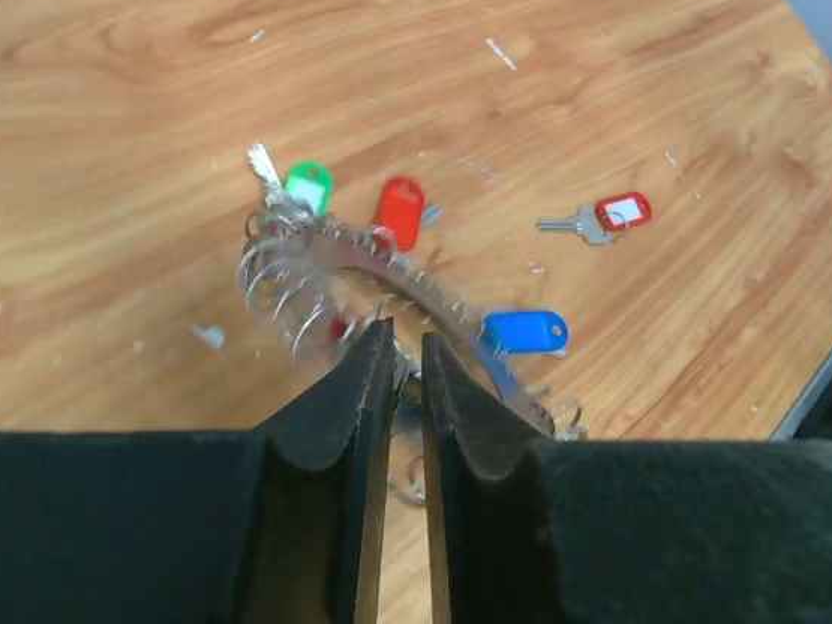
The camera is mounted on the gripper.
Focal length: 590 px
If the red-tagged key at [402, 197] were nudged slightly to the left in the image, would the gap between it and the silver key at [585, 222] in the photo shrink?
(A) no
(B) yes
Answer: A
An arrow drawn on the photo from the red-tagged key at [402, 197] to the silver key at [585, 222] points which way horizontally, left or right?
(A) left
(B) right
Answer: B
